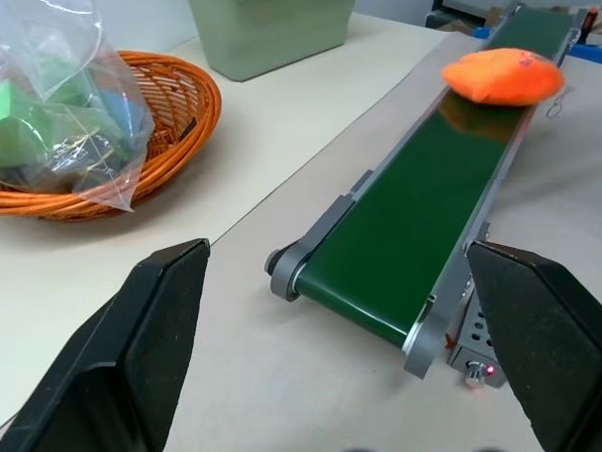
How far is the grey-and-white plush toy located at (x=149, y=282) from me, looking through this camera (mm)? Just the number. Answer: No grey-and-white plush toy visible
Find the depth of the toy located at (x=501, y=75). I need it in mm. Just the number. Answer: 373
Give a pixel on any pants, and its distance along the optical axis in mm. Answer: Not in the image
